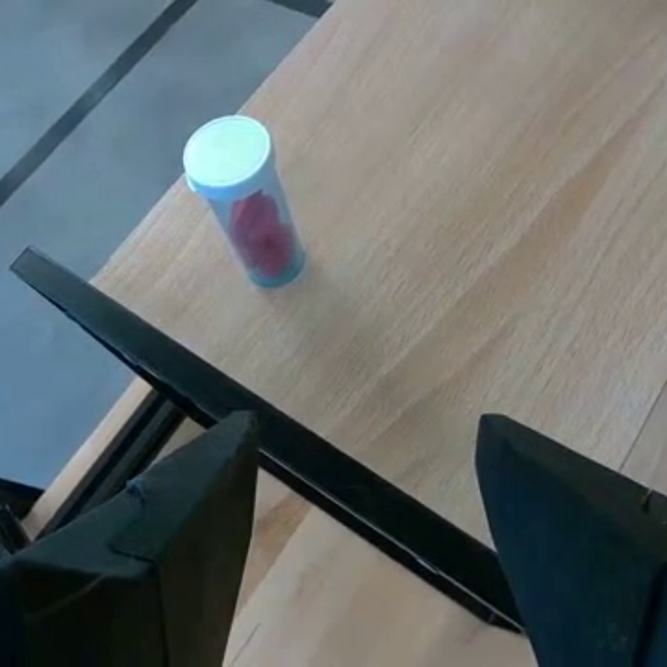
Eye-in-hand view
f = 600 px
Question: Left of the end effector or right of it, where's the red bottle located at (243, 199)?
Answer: left

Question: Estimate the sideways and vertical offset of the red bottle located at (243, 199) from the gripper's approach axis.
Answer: left by 0.034 m, up by 0.034 m

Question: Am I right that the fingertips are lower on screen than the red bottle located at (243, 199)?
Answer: yes

